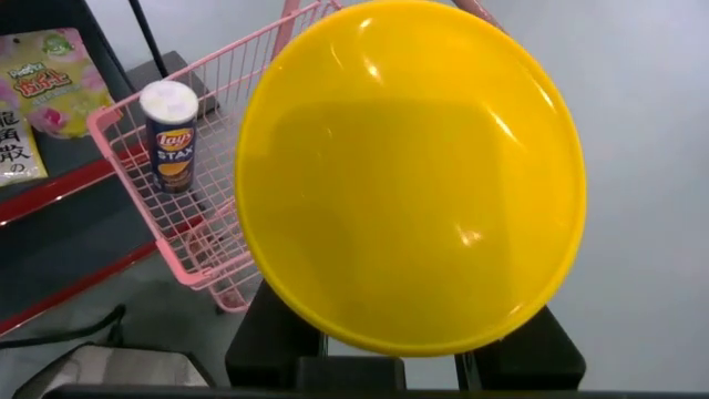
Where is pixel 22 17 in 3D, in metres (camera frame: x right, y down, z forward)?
(-0.557, -0.330, 0.628)

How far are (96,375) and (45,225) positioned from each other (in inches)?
18.18

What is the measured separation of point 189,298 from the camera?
1.15m

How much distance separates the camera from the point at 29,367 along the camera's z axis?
1025 mm

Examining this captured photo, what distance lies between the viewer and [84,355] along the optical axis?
2.935 ft

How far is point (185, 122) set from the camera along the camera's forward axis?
1.629 ft

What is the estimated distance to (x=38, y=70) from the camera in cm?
61.7

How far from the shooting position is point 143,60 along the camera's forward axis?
4.432 feet

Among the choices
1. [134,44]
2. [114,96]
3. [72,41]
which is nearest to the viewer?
[72,41]

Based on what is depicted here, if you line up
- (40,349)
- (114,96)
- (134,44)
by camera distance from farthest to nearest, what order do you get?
1. (134,44)
2. (40,349)
3. (114,96)

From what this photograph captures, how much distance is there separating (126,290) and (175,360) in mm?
296

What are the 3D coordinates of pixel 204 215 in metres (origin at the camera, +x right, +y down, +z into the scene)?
(-0.454, 0.023, 1.144)

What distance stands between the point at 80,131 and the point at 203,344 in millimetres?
702

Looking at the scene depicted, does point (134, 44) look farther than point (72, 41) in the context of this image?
Yes

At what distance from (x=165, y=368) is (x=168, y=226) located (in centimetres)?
38.5

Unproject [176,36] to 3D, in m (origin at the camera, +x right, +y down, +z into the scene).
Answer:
(-0.691, -0.691, 1.453)

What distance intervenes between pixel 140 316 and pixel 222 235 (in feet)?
1.11

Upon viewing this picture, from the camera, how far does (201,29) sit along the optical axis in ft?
4.88

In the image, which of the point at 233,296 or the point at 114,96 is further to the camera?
the point at 233,296

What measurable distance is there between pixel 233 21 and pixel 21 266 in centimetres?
115.4

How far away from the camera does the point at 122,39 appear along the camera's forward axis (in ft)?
4.40

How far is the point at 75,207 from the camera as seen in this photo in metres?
1.05

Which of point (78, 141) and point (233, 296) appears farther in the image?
point (233, 296)
